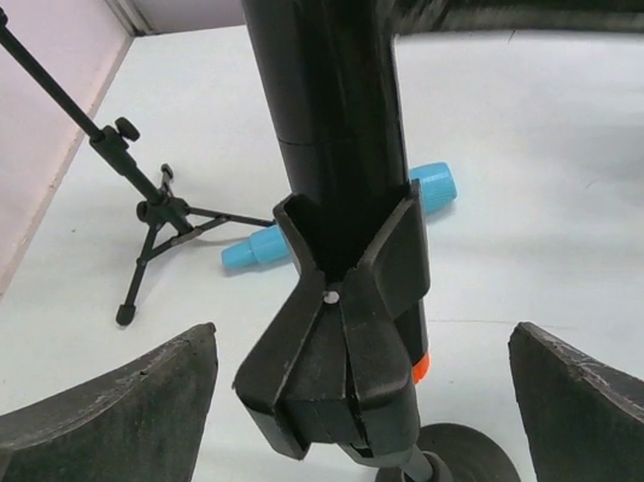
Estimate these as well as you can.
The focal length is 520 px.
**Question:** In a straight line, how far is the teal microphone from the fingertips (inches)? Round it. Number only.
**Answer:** 14

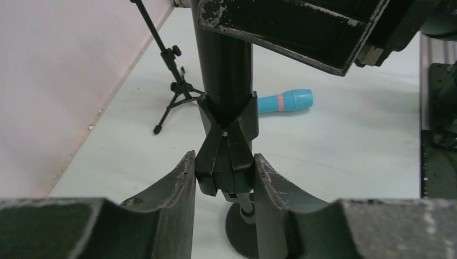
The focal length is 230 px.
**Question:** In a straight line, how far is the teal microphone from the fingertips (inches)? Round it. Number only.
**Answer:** 14

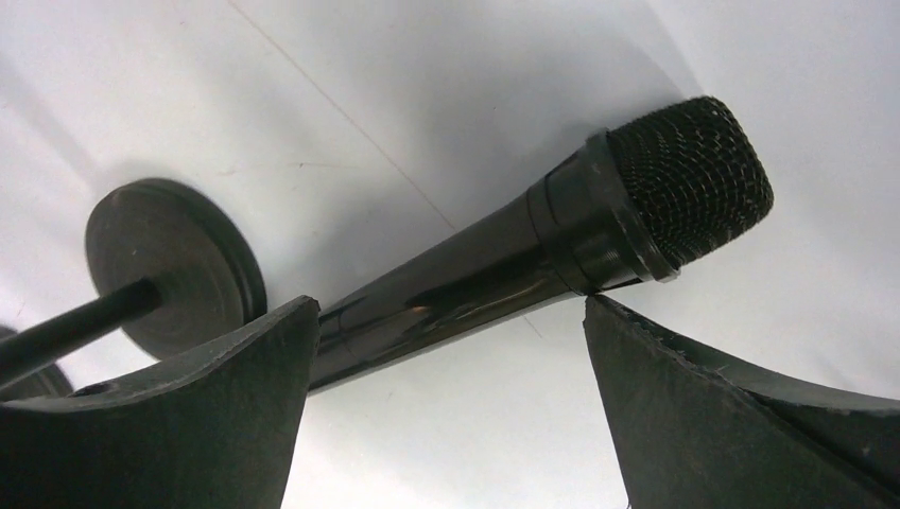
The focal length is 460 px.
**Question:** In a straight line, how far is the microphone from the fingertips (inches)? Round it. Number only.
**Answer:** 3

